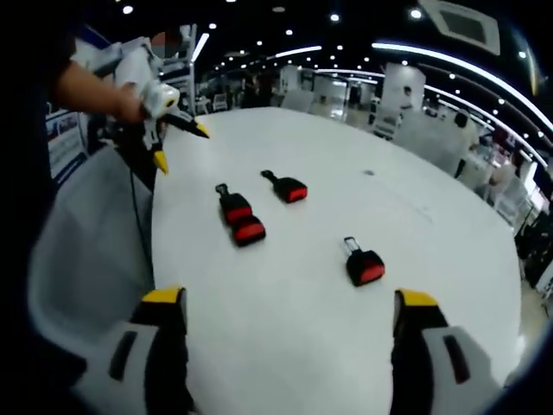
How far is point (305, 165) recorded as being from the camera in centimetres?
53.0

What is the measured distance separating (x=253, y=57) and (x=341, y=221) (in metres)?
6.588

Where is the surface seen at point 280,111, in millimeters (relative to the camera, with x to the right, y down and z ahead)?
(-17, -922, 1498)

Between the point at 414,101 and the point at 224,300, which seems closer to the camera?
the point at 224,300

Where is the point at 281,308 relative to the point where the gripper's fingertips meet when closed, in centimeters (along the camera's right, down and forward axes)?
(-0.5, 5.9, 8.2)

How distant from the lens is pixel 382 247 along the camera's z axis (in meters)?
0.289

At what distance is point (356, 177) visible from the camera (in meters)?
0.494

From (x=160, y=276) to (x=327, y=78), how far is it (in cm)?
611.6

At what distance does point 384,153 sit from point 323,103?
5.244 m

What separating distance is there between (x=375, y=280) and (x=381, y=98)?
17.577ft

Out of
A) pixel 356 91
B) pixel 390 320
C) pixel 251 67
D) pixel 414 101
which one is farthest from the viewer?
pixel 251 67

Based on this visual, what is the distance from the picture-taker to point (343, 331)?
0.181m

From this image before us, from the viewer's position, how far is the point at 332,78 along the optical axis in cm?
430.9

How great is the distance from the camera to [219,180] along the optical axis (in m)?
0.448

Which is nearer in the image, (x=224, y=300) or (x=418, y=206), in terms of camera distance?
(x=224, y=300)

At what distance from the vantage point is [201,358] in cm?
14.4

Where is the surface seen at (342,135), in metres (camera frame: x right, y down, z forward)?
(0.328, -0.416, 0.896)

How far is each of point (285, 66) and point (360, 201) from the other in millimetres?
6244

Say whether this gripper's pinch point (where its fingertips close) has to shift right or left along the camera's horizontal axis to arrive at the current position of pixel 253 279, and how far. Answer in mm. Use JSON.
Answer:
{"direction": "left", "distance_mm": 44}

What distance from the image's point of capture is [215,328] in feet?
0.587

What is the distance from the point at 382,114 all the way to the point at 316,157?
2.811 m

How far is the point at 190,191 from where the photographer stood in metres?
0.405

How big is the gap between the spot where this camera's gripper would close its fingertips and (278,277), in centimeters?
12.3

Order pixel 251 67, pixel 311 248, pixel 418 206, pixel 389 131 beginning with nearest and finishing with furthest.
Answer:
1. pixel 311 248
2. pixel 418 206
3. pixel 389 131
4. pixel 251 67

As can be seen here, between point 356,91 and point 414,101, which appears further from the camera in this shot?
point 356,91

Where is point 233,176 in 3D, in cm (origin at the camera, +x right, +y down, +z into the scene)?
(-12.7, -9.2, 46.4)

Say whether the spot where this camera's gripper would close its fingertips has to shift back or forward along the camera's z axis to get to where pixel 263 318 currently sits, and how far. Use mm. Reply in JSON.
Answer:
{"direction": "forward", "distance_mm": 70}
